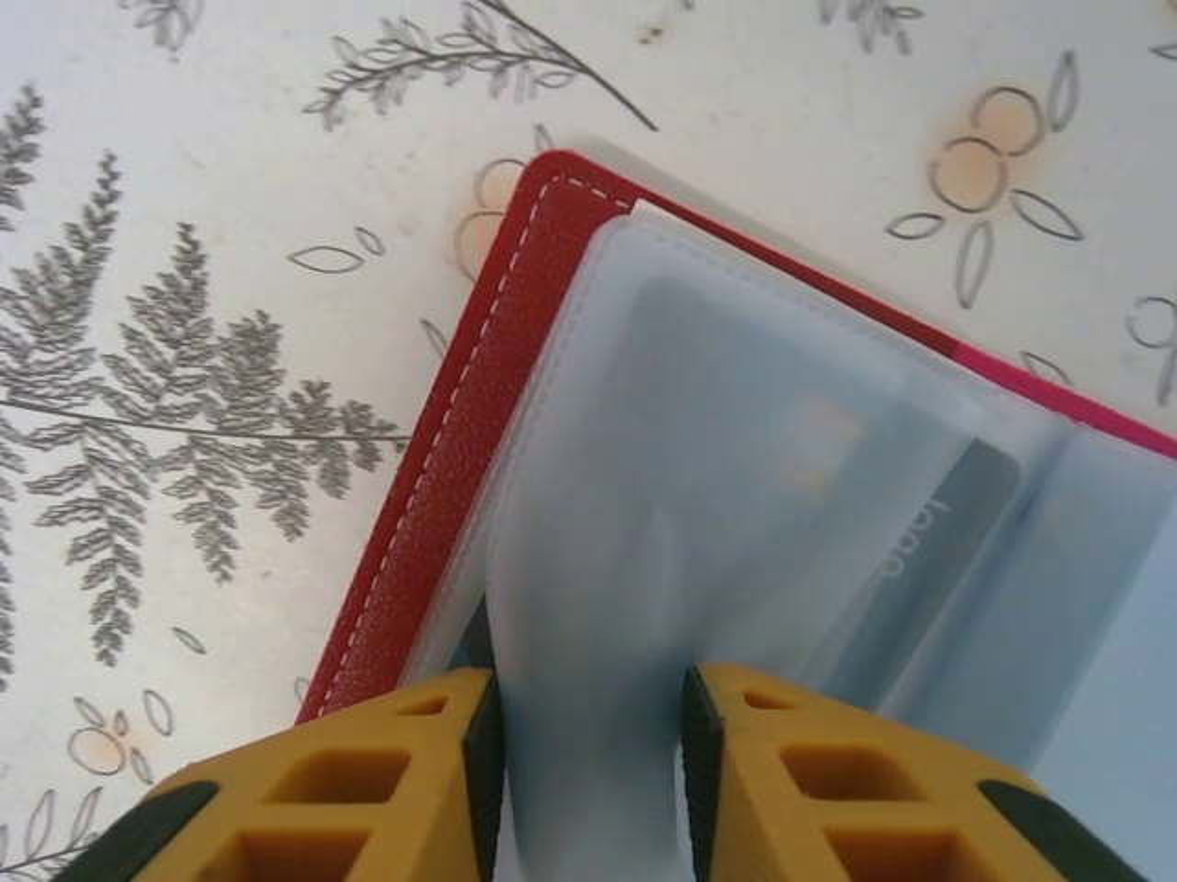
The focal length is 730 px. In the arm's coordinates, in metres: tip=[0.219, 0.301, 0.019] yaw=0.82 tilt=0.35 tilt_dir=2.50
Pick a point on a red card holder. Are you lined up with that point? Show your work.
Red card holder: at (565, 197)
Going straight down, the gripper lands at: (595, 703)
Error right in the picture ~ -0.004 m
Error up in the picture ~ 0.065 m
Picture right, in the arm's axes = (cos(yaw), sin(yaw)) = (cos(0.82), sin(0.82)) = (0.682, 0.731)
Picture up, in the arm's axes = (-sin(yaw), cos(yaw)) = (-0.731, 0.682)
Move = error right * picture right + error up * picture up = -0.004 * (0.682, 0.731) + 0.065 * (-0.731, 0.682) = (-0.050, 0.041) m
New position = tip + move = (0.219, 0.301) + (-0.050, 0.041) = (0.169, 0.342) m
Distance to move = sqrt((-0.050)**2 + 0.041**2) = 0.065 m
Lined up (within 0.02 m)? 0.065 >= 0.02, so no
